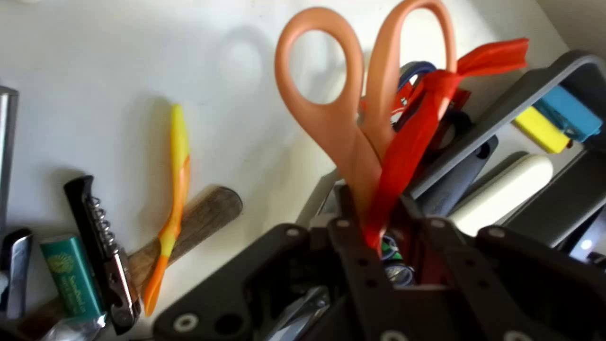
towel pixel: Not in frame.
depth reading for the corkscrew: 25.2 cm.
